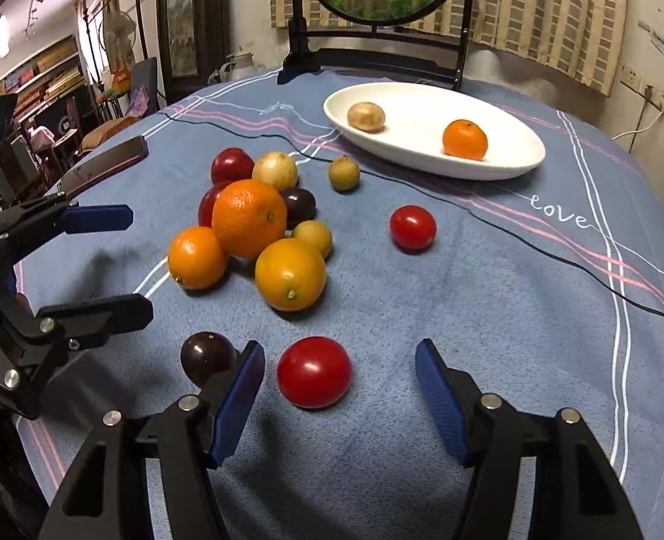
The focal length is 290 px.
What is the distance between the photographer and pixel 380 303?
0.156 metres

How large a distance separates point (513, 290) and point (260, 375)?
0.152 m

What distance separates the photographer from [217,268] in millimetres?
155

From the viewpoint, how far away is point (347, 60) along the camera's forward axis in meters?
0.470

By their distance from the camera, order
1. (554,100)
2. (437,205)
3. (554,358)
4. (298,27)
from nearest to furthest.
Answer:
(554,358)
(437,205)
(298,27)
(554,100)

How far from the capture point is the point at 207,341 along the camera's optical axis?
0.116m

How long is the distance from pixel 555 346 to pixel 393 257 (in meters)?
0.117

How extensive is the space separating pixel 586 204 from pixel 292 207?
293mm

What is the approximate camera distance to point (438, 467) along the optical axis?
9.8 centimetres

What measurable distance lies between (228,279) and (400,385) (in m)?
0.115

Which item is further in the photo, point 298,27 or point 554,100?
point 554,100

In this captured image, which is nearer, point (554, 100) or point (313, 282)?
point (313, 282)

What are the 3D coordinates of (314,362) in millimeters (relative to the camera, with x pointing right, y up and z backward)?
(-7, -37, -110)

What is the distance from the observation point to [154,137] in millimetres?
350

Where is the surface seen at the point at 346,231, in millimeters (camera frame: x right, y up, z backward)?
(10, 26, -197)

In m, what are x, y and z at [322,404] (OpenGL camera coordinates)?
(-0.004, -0.056, -0.111)

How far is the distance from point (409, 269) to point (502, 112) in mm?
307

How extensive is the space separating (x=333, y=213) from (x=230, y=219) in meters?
0.089

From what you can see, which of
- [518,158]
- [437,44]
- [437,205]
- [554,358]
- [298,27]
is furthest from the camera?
[298,27]

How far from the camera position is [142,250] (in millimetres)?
188

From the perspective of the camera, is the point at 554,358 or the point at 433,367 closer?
the point at 433,367

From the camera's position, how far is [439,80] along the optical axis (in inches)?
16.52

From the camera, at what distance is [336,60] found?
1.567 feet
